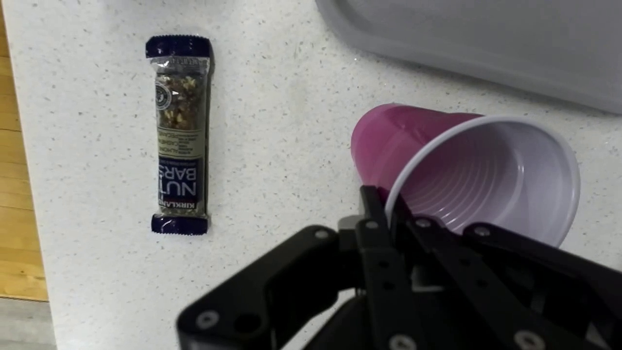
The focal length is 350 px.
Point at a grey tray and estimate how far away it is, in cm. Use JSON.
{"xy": [536, 45], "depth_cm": 26.6}
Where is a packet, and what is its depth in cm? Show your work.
Position in the image: (178, 52)
Opposite edges: (178, 35), (178, 233)
Apparent size = 233 − 35 = 198 px
True size ≈ 15.9 cm
Depth = focal length × true size / apparent size = 350 × 15.9 / 198 = 28.1 cm
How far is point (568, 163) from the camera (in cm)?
15.4
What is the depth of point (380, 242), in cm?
11.2
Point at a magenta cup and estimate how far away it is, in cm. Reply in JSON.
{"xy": [504, 175], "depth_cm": 18.7}
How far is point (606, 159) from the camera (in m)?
0.303
